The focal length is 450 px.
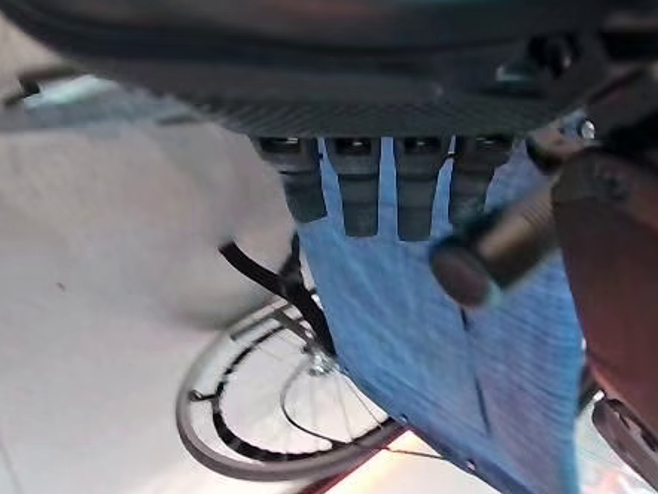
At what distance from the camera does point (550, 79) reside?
0.058 m

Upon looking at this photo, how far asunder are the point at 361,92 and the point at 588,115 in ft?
0.111

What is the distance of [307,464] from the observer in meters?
0.601

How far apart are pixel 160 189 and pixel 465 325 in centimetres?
62.6

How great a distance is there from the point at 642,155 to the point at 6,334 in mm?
860

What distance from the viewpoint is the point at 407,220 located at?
165 millimetres

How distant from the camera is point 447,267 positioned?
175 mm

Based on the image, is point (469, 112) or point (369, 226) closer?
point (469, 112)

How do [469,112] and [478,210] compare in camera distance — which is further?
[478,210]

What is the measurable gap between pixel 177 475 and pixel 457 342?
2.666 feet

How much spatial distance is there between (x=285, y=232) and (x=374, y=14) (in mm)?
962

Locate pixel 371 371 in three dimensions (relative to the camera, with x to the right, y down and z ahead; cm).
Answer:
(5.5, 16.1, 57.9)

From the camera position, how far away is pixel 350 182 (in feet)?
0.456

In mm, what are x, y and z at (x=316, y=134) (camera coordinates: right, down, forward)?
(-2, -20, 85)

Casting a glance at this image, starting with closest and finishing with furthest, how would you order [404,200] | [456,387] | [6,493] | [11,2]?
[11,2] < [404,200] < [456,387] < [6,493]

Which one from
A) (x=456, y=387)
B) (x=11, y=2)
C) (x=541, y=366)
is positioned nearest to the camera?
(x=11, y=2)

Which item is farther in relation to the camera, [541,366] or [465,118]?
[541,366]

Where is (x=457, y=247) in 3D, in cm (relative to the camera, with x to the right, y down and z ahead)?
(4.9, 0.0, 16.9)

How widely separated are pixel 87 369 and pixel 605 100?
2.972ft

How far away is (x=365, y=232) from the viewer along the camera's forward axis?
16.9 cm

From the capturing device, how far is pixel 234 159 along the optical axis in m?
0.905

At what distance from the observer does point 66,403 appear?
0.811 metres

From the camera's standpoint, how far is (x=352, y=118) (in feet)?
0.243
